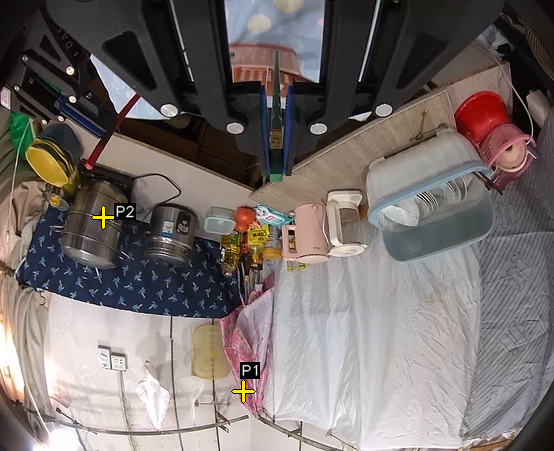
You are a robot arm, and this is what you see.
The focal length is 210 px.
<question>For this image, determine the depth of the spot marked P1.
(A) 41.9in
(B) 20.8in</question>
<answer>A</answer>
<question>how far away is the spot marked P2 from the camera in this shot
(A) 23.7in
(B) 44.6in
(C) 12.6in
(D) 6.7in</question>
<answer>A</answer>
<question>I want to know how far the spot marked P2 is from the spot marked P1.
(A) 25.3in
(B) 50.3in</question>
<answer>B</answer>
